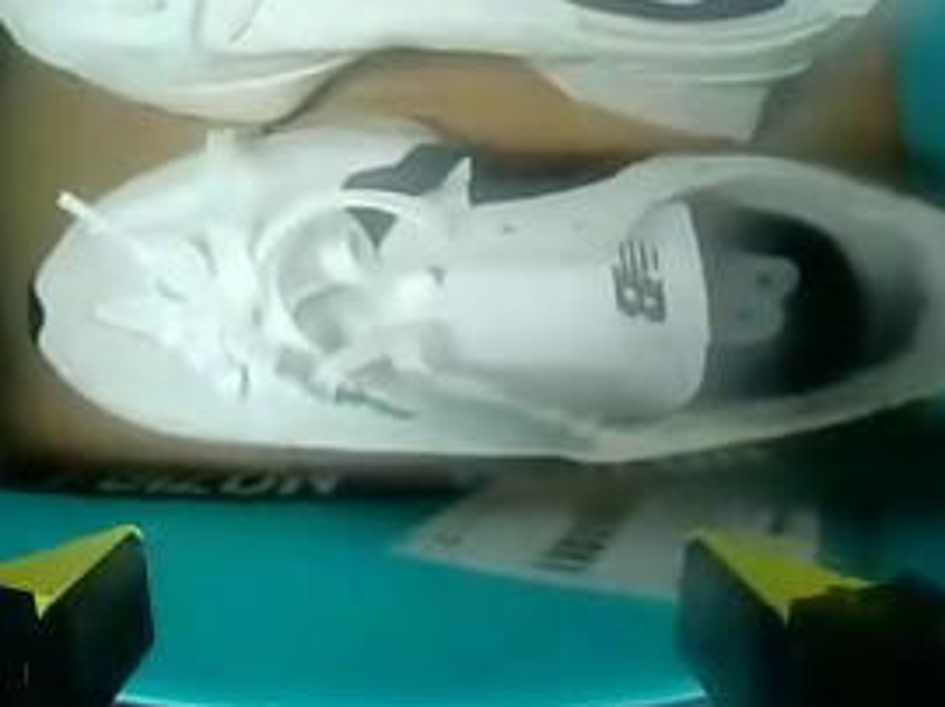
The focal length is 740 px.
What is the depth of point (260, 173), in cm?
20.5
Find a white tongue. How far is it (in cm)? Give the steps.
Position in the image: (593, 323)
Edges: (432, 329), (707, 308)
Apparent span = √((707 − 432)² + (329 − 308)²) = 276 px
Actual span ≈ 6.8 cm
Distance from the camera = focal length × actual span / apparent span = 740 × 6.8 / 276 = 18.2 cm
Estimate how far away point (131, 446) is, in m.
0.27
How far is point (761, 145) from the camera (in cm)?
25.6
